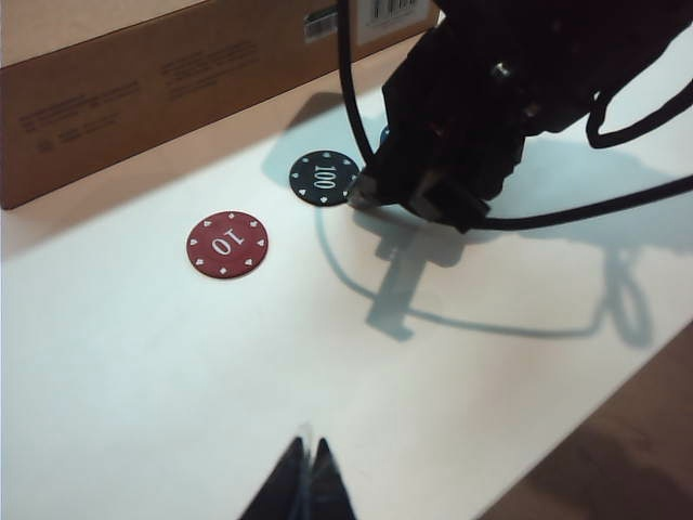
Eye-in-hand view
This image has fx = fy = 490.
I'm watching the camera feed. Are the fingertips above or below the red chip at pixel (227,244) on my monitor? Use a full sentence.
In the picture, the fingertips are below the red chip at pixel (227,244).
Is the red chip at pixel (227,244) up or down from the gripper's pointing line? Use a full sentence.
In the tool frame, pointing straight at the red chip at pixel (227,244) requires the gripper to move down.
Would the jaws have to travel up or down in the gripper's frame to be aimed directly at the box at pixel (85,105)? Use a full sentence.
In the gripper's frame, pointing straight at the box at pixel (85,105) requires the gripper to move up.
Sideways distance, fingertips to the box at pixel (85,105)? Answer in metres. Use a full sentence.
Seen from the wrist camera, the box at pixel (85,105) is offset from the fingertips by 0.120 m to the left.
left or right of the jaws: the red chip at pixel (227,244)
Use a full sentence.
In the photo, the red chip at pixel (227,244) is found to the left of the gripper.
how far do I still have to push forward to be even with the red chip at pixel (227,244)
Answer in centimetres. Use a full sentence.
The gripper's remaining advance to be level with the red chip at pixel (227,244) is 14.6 cm.
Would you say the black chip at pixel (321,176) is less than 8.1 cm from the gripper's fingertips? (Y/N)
N
